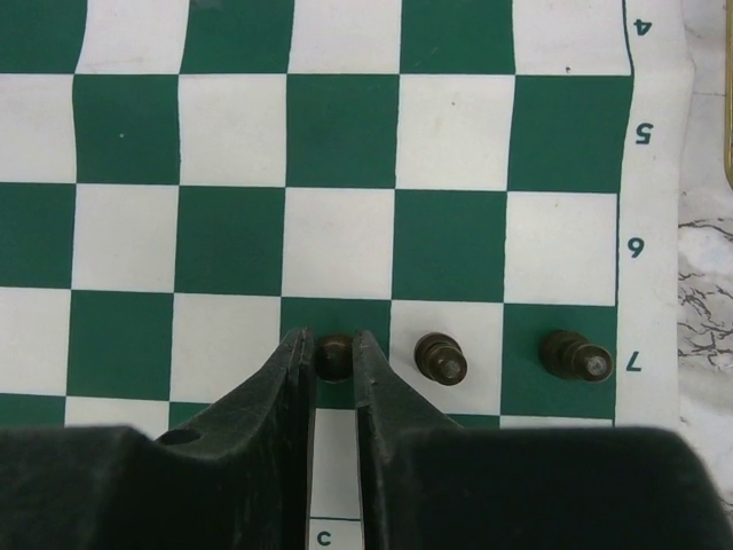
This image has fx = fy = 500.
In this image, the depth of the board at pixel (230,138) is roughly 6.6 inches.
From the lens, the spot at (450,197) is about 6.6 inches away.
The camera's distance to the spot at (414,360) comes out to 6.5 inches.
